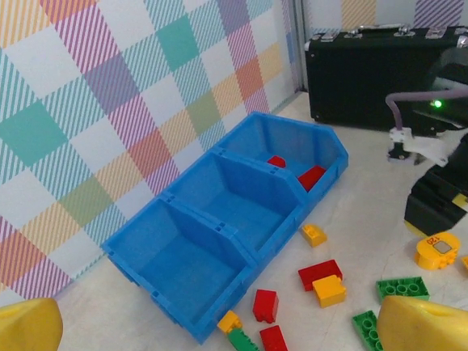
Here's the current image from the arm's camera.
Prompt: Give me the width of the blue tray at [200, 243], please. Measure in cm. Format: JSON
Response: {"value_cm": 25.2}

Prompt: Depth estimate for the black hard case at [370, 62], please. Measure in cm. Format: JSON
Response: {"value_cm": 64.2}

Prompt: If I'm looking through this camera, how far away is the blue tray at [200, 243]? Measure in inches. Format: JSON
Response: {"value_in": 24.9}

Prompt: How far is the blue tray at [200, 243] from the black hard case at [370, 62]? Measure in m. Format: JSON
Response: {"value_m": 0.504}

